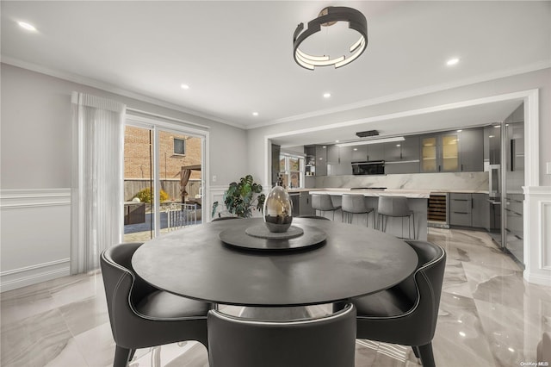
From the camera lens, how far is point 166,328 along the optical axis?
102 cm

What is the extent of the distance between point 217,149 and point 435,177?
526 cm

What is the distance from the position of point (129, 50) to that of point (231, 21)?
119cm

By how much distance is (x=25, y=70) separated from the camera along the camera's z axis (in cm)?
259

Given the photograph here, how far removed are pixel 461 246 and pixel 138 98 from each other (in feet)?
18.9

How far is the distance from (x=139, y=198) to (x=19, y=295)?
169 cm

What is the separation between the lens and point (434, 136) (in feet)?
18.1

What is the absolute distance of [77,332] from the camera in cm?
177

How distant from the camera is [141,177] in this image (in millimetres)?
3719

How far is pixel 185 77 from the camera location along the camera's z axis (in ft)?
9.78

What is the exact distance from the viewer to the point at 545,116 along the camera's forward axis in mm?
2592

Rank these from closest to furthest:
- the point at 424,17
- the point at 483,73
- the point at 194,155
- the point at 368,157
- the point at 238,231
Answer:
the point at 238,231, the point at 424,17, the point at 483,73, the point at 194,155, the point at 368,157

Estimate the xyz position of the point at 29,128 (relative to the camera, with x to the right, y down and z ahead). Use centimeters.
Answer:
(-278, -62, 260)

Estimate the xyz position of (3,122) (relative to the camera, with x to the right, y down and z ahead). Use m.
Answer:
(-2.89, -0.64, 2.44)

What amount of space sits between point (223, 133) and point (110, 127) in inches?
85.3

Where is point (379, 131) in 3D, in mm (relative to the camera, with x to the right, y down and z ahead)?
(2145, -1077, 4766)

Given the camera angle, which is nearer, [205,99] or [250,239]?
[250,239]

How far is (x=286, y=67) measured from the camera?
8.96 ft

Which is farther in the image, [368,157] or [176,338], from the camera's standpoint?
[368,157]

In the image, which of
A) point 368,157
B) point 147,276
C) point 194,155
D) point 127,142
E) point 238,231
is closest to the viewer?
point 147,276

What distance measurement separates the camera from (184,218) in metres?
4.37

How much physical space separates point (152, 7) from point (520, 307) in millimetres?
3998

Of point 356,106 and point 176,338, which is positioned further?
point 356,106
